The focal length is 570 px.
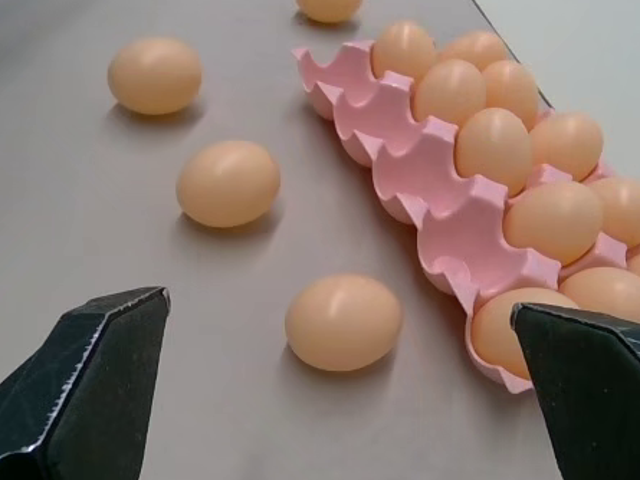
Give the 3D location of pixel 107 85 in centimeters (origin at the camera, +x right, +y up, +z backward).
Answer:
(-11.8, 8.6, -31.7)

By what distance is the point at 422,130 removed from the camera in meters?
0.295

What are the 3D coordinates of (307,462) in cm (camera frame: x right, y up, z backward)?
(-0.5, -7.9, -19.8)

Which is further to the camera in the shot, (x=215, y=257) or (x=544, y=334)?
(x=215, y=257)

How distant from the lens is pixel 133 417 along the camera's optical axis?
3.10 inches

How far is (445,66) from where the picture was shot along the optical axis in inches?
12.52

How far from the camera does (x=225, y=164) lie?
24.8 centimetres

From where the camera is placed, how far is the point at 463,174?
288 mm

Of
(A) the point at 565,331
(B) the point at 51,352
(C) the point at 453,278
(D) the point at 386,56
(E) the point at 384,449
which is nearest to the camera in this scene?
(B) the point at 51,352

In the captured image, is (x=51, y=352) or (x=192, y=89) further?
(x=192, y=89)

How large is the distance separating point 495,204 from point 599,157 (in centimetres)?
8.6

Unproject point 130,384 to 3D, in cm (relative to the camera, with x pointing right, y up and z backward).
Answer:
(-2.7, -2.0, -7.8)

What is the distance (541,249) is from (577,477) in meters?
0.190

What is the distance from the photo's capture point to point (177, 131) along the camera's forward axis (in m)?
0.303

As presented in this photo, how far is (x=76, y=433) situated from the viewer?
0.061 meters

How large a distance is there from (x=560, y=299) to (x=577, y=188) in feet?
0.204

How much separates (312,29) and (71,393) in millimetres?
381

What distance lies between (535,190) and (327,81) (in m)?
0.140

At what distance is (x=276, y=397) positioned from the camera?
0.212m

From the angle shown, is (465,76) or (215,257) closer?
(215,257)

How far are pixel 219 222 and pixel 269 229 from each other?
0.098ft

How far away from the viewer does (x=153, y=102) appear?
0.288 meters

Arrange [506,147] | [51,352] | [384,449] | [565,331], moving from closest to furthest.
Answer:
[51,352] < [565,331] < [384,449] < [506,147]
